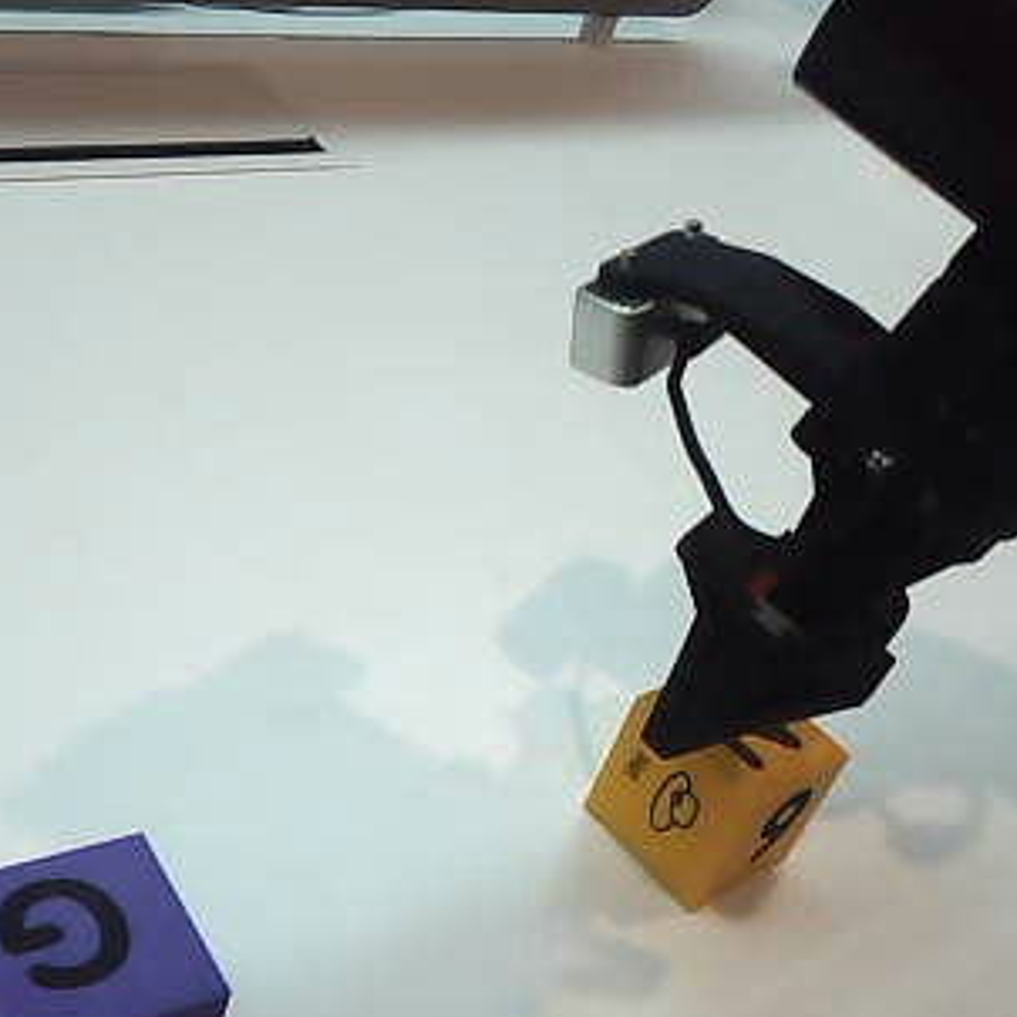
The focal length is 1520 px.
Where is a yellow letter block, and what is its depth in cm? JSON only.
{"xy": [712, 816], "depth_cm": 45.6}
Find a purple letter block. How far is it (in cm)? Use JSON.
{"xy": [75, 991], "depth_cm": 33.4}
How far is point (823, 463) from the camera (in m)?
0.404
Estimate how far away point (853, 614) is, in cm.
39.4
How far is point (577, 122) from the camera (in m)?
0.940
